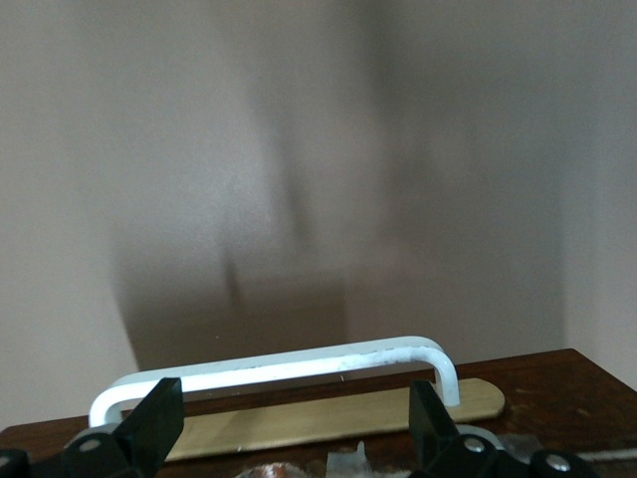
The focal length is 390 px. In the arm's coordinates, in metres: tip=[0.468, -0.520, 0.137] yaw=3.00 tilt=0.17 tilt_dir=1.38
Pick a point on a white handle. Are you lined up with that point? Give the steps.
White handle: pixel (370, 354)
Spot straight below the gripper: (299, 373)
Offset right in the picture ≈ 0.033 m
Offset up in the picture ≈ 0.008 m
Picture right, in the arm's axes = (cos(yaw), sin(yaw)) = (cos(3.00), sin(3.00)) = (-0.990, 0.141)
Picture up, in the arm's axes = (-sin(yaw), cos(yaw)) = (-0.141, -0.990)
Move = offset right × picture right + offset up × picture up = 0.033 × (-0.990, 0.141) + 0.008 × (-0.141, -0.990) = (-0.034, -0.003) m
Target = tip + move = (0.468, -0.520) + (-0.034, -0.003) = (0.434, -0.523) m
Length of the move = √((-0.034)² + (-0.003)²) = 0.034 m
Lined up (within 0.02 m)? 0.034 ≥ 0.02, so no
